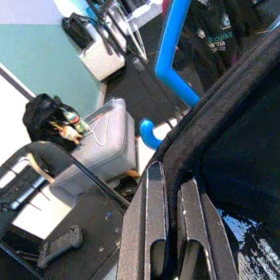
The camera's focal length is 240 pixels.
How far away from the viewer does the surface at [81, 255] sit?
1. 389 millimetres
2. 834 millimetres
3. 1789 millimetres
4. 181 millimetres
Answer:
2
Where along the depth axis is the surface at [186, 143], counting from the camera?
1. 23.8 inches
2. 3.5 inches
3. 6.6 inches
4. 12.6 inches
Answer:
2
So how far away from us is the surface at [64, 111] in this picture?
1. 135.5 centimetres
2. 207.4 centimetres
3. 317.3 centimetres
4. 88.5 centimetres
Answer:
1
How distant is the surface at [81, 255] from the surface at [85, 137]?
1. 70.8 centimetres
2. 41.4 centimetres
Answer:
1
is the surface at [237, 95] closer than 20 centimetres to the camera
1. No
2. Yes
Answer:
2
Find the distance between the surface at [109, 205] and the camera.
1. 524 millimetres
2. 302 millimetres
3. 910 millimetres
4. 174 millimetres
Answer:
3
